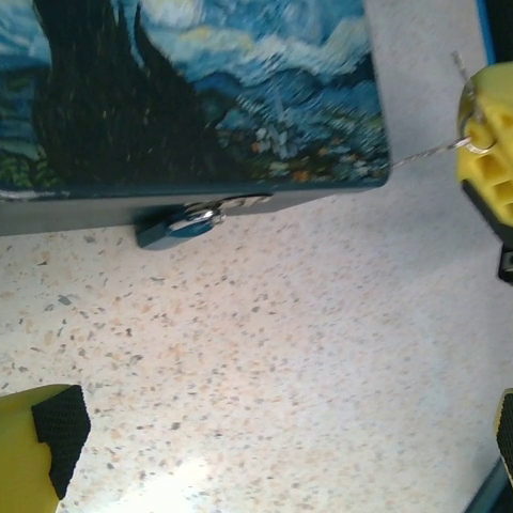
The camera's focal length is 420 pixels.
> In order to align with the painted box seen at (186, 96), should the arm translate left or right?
Left.
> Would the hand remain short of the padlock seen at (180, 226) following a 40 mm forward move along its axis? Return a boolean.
True
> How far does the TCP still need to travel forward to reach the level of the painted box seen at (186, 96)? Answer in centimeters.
About 6 cm.
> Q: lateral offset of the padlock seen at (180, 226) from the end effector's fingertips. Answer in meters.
0.04 m to the left.
